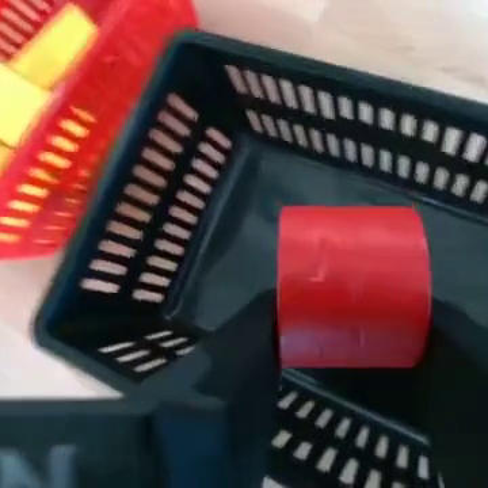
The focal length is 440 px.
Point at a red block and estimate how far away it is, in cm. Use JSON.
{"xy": [353, 259], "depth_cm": 8.7}
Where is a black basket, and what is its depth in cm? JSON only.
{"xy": [266, 129], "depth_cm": 18.6}
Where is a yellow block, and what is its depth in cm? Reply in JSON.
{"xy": [7, 102], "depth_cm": 18.9}
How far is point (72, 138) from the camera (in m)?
0.167
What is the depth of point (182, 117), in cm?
16.5
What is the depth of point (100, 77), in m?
0.164
